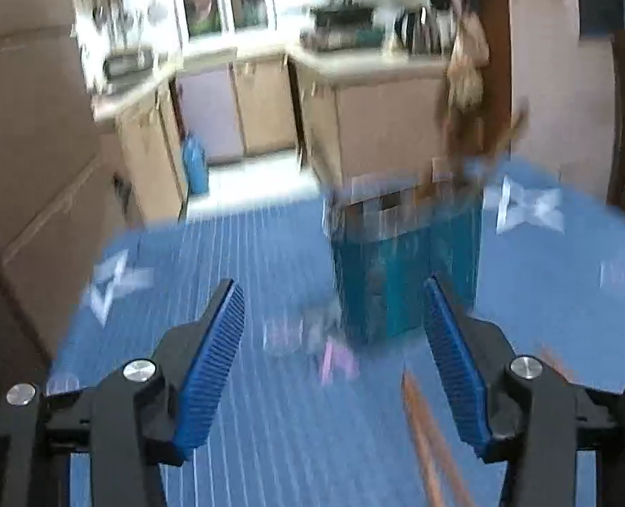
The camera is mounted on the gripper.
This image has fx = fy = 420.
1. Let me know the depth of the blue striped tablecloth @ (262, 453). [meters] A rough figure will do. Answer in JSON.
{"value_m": 0.32}
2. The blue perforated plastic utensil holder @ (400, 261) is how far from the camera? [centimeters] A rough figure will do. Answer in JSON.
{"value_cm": 35}
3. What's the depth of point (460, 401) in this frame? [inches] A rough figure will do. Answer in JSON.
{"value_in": 3}
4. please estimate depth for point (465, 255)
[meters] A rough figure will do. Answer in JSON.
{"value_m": 0.37}
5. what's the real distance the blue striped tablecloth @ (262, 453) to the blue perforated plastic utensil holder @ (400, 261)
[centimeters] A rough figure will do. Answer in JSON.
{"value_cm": 20}
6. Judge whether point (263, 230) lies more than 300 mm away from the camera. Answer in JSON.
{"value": true}
